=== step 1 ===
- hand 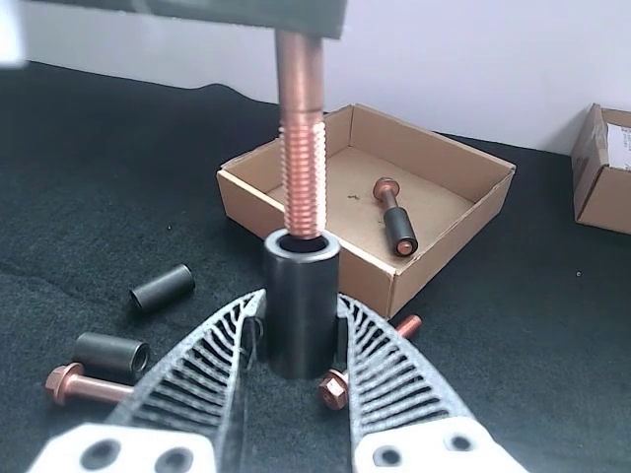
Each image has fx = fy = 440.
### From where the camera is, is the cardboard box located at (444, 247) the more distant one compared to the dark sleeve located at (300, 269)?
yes

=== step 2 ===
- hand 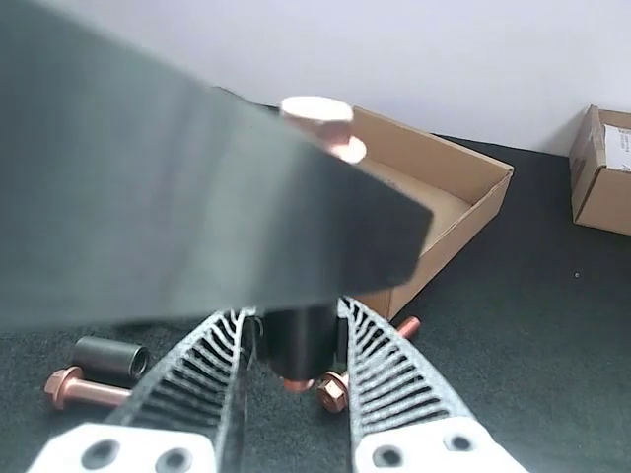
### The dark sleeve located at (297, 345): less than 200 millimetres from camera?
yes

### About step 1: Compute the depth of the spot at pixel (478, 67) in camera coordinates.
421 millimetres

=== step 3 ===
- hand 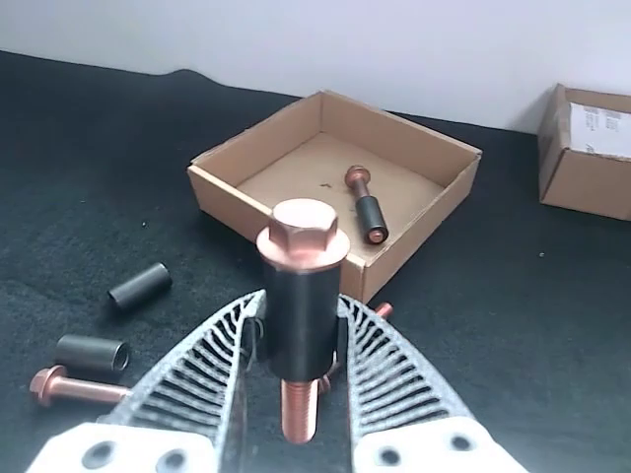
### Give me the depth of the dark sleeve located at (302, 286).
110 millimetres

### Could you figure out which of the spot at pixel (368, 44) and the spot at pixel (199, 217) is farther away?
the spot at pixel (368, 44)

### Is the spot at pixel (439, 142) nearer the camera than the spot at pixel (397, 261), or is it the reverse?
the spot at pixel (397, 261)

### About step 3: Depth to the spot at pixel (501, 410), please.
234 millimetres

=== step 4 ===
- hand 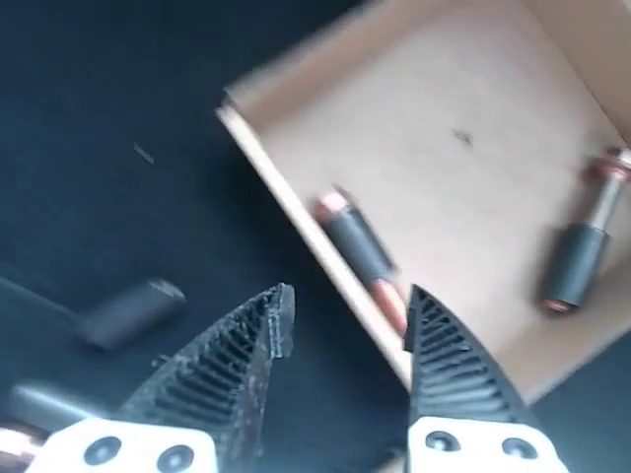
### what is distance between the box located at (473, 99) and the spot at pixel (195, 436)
195 millimetres

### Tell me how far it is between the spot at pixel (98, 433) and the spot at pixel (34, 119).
181 millimetres

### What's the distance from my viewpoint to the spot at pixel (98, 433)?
76 millimetres

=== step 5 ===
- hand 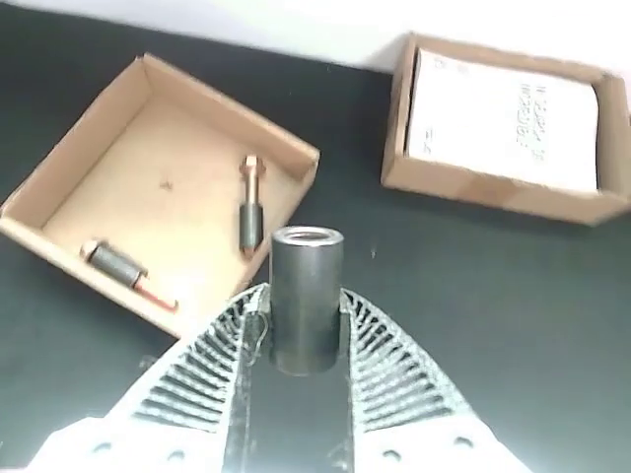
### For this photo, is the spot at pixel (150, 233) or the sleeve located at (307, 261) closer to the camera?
the sleeve located at (307, 261)

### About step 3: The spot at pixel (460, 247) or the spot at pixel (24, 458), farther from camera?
the spot at pixel (460, 247)

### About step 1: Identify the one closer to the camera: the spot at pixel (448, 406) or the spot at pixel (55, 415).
the spot at pixel (448, 406)

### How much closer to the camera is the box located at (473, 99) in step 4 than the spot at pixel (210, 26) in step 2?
277 millimetres

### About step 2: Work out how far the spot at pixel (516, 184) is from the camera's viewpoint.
389 millimetres

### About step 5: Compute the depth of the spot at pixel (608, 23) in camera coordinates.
358 millimetres

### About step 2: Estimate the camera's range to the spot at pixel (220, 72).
521 millimetres

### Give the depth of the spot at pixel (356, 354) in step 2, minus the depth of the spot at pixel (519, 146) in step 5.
-255 millimetres

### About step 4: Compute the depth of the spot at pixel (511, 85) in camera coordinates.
216 millimetres

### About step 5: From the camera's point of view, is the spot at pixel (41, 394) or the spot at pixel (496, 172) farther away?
the spot at pixel (496, 172)

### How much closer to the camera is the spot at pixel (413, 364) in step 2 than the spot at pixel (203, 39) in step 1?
406 millimetres

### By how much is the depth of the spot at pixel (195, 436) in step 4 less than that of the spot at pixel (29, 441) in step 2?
135 millimetres

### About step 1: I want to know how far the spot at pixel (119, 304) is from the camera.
274 millimetres

